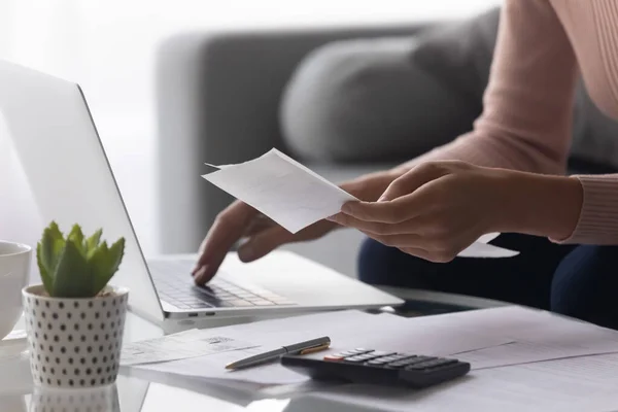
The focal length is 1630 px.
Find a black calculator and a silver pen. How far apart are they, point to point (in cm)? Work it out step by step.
Black calculator: at (378, 367), depth ≈ 107.3 cm
Silver pen: at (282, 351), depth ≈ 114.7 cm
Gap across the image ≈ 6.4 cm
Depth gap = 114.7 − 107.3 = 7.4 cm
Straight-line distance = √(gap across the image² + depth gap²) = √(6.4² + 7.4²) = 9.8 cm
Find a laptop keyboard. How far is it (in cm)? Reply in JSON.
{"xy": [209, 293], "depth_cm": 141.7}
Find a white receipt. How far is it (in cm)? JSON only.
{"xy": [298, 196], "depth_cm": 114.7}
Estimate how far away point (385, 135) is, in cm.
258.9
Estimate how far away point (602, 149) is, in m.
2.399
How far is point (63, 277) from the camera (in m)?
1.100
